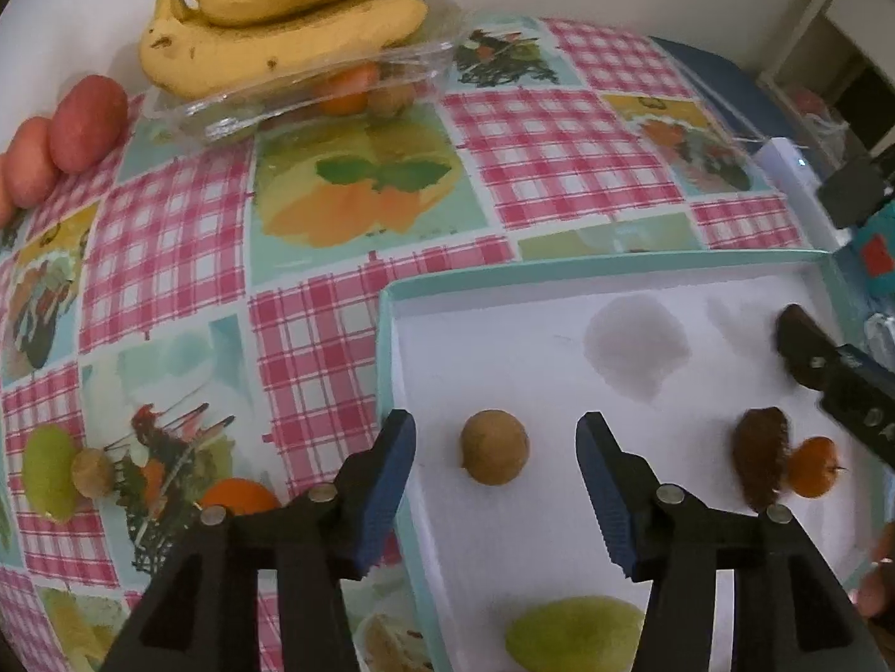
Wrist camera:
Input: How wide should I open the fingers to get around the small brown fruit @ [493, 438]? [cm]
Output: I'd say 2.5 centimeters.
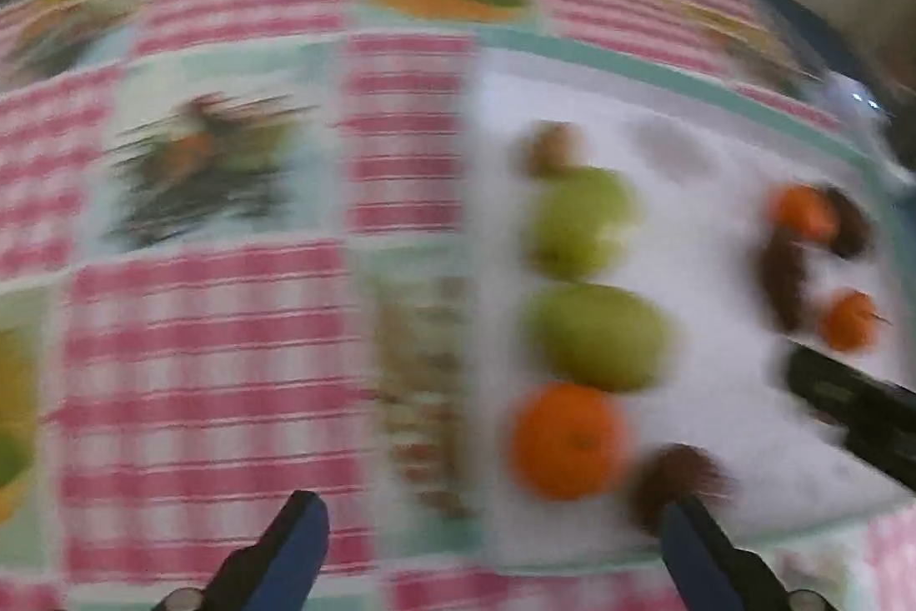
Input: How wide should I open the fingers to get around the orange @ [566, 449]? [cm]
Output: I'd say 3.7 centimeters.
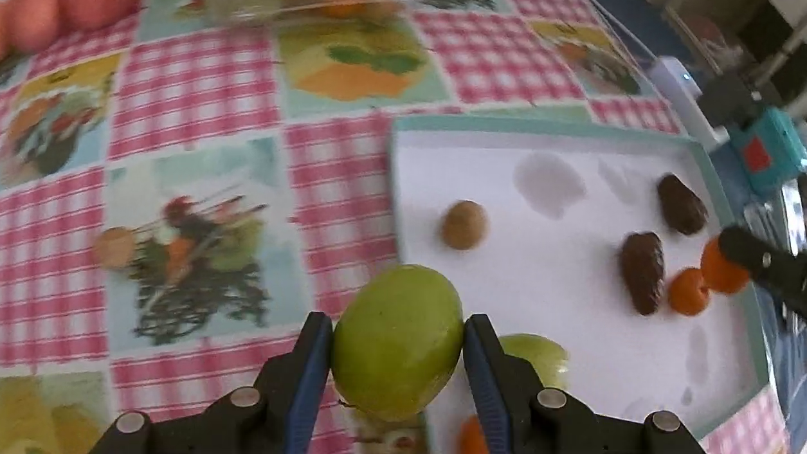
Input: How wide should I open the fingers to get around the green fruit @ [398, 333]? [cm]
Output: I'd say 3.6 centimeters.
